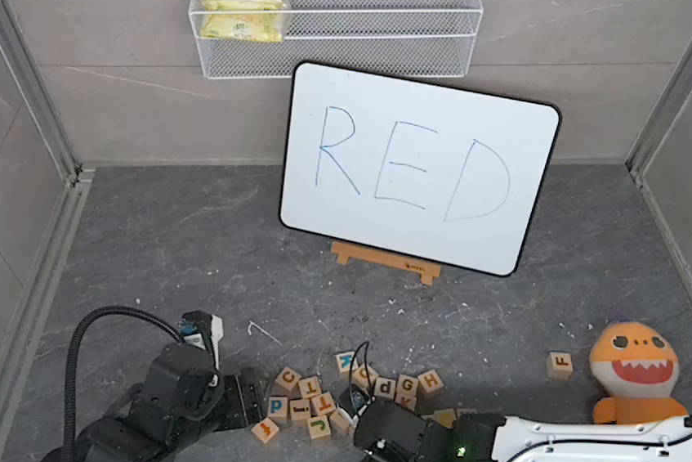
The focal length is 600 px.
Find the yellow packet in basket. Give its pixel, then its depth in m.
(243, 12), 0.888 m
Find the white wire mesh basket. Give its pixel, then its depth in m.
(256, 21), 0.888 m
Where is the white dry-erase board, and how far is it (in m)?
(378, 161), 0.981 m
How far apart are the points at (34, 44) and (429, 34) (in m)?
0.695
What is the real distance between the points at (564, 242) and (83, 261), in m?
0.888
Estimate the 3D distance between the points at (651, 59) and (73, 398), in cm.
108.0
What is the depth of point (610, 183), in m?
1.219
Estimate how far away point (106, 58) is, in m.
1.080
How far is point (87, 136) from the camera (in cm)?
121.6
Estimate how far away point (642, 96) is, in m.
1.138
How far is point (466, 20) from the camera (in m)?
0.915
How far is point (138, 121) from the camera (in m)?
1.188
